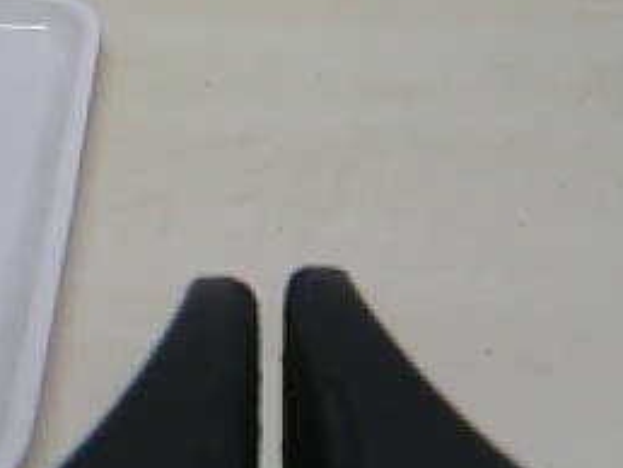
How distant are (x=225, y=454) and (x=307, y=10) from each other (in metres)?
0.443

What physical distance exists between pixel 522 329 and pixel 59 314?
14.2 centimetres

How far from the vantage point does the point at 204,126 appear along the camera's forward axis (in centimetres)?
44.5

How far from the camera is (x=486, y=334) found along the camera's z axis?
1.232 ft

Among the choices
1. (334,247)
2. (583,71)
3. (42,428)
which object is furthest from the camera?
(583,71)

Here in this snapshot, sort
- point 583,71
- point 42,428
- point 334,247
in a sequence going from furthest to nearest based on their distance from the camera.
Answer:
1. point 583,71
2. point 334,247
3. point 42,428

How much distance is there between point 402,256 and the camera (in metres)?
0.398

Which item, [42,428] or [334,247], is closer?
[42,428]

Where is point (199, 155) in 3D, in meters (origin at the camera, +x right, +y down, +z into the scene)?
(-0.041, -0.028, 0.432)

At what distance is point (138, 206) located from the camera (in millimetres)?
408

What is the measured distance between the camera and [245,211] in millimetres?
409

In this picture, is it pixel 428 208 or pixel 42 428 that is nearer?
pixel 42 428

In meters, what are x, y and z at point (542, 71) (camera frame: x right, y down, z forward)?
(0.093, -0.066, 0.488)

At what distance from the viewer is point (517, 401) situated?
13.99 inches

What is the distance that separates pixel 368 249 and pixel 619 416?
3.64 inches

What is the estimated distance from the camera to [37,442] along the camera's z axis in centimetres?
32.9

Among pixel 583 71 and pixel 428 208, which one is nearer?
pixel 428 208

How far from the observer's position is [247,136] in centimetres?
44.3

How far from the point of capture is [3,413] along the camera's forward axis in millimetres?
334

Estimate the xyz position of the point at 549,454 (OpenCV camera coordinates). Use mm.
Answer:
(64, 59, 343)

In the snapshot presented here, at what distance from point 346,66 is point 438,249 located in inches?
4.37

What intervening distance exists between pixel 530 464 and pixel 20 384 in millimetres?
141
